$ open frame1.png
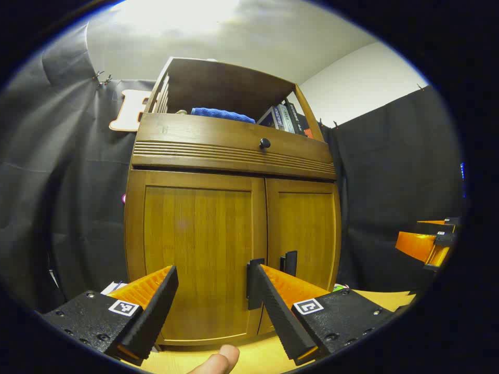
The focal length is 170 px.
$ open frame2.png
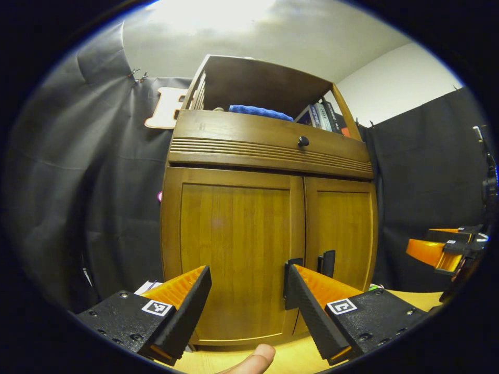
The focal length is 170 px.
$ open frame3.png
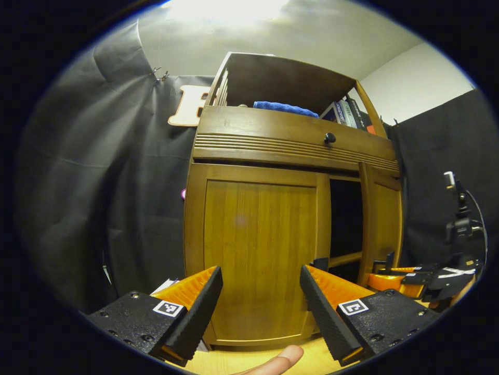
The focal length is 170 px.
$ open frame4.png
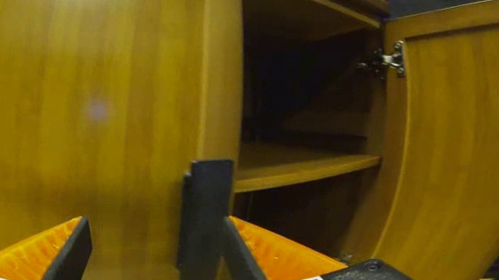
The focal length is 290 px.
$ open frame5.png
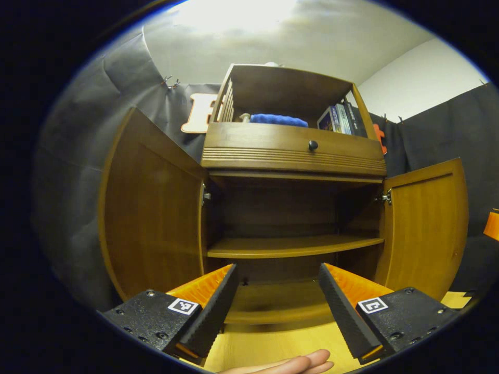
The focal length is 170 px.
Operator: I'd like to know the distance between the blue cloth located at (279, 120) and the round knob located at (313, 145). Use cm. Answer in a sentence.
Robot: The blue cloth located at (279, 120) and the round knob located at (313, 145) are 15 centimeters apart.
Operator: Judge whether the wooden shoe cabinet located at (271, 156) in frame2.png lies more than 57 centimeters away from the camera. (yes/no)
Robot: no
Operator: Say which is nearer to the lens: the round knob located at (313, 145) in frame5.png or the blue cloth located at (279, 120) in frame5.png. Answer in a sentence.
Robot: Looking at the round knob located at (313, 145) in frame5.png and the blue cloth located at (279, 120) in frame5.png, the camera sits closer to the round knob.
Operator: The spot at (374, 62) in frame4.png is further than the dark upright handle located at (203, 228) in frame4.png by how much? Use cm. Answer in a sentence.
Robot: Behind the dark upright handle located at (203, 228) in frame4.png, at a greater camera distance, sits the spot at (374, 62) in frame4.png, by 19 centimeters.
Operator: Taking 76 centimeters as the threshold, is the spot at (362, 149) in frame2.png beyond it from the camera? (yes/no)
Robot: no
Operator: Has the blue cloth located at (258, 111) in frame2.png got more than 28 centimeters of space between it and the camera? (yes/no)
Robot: yes
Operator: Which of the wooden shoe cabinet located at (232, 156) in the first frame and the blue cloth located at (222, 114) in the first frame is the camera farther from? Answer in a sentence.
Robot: Out of the wooden shoe cabinet located at (232, 156) in the first frame and the blue cloth located at (222, 114) in the first frame, the one further from the camera is the blue cloth.
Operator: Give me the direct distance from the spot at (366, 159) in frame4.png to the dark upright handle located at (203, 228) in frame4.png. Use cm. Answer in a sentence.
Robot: The distance separating the spot at (366, 159) in frame4.png and the dark upright handle located at (203, 228) in frame4.png is roughly 26 centimeters.
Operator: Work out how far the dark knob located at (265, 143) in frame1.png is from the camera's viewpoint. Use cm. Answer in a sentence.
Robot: The depth of the dark knob located at (265, 143) in frame1.png is 37 centimeters.
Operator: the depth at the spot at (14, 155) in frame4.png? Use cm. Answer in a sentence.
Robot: The image puts the spot at (14, 155) in frame4.png at a depth of 13 centimeters.
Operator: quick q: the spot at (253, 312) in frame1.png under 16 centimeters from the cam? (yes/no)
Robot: no
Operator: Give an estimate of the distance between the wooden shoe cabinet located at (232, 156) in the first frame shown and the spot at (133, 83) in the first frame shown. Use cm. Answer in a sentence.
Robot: The Euclidean distance from the wooden shoe cabinet located at (232, 156) in the first frame shown to the spot at (133, 83) in the first frame shown measures 85 centimeters.
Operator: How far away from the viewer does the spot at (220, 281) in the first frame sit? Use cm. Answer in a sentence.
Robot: The spot at (220, 281) in the first frame lies at roughly 26 centimeters from the camera.
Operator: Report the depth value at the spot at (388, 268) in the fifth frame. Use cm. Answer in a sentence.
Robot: The camera is separated from the spot at (388, 268) in the fifth frame by 30 centimeters.
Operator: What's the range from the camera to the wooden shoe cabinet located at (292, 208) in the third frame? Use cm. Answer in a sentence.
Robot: Measured from the camera, the wooden shoe cabinet located at (292, 208) in the third frame is 29 centimeters away.
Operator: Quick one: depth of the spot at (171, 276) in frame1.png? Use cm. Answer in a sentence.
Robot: The image puts the spot at (171, 276) in frame1.png at a depth of 11 centimeters.
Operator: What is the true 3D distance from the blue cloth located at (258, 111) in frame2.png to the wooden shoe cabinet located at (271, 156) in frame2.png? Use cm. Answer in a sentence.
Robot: The vector from the blue cloth located at (258, 111) in frame2.png to the wooden shoe cabinet located at (271, 156) in frame2.png has a length of 17 centimeters.
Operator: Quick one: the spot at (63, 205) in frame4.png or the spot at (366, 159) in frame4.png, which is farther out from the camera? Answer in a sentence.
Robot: Of the spot at (366, 159) in frame4.png and the spot at (63, 205) in frame4.png, the one with the larger depth is the spot at (366, 159) in frame4.png.
